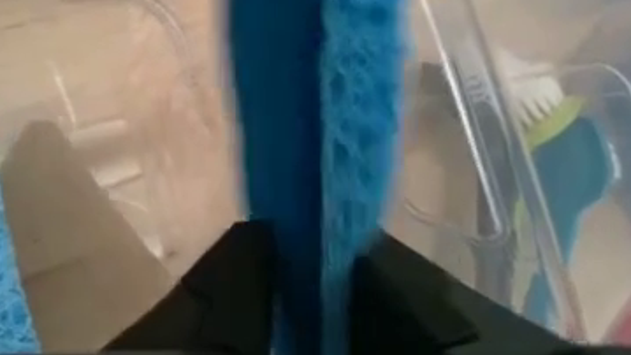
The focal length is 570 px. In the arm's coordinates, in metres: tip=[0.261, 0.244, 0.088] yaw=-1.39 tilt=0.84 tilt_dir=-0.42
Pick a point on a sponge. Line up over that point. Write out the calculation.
Sponge: pixel (322, 108)
Spot straight below the gripper: (125, 261)
Offset right in the picture ~ -0.017 m (measured parallel to the ground, though from here the point appears right of the landing spot)
Offset up in the picture ~ 0.012 m
Picture right, in the arm's axes = (cos(yaw), sin(yaw)) = (cos(-1.39), sin(-1.39)) = (0.180, -0.984)
Picture up, in the arm's axes = (-sin(yaw), cos(yaw)) = (0.984, 0.180)
Move = offset right * picture right + offset up * picture up = -0.017 * (0.180, -0.984) + 0.012 * (0.984, 0.180) = (0.009, 0.019) m
Target = tip + move = (0.261, 0.244) + (0.009, 0.019) = (0.270, 0.263) m
Length of the move = sqrt(0.009**2 + 0.019**2) = 0.021 m
Lined up before moving (within 0.02 m)? 0.021 >= 0.02, so no
